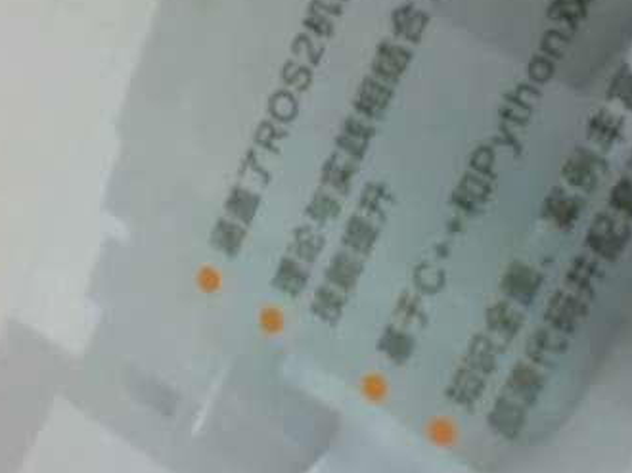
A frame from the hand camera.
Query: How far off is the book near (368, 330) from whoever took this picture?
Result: 12.2 cm
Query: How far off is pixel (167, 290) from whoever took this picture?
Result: 12.9 cm
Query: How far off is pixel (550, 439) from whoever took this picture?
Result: 11.6 cm
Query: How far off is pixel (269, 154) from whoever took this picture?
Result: 12.4 cm
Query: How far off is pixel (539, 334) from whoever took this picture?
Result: 11.5 cm
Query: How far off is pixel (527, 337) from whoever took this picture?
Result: 11.6 cm
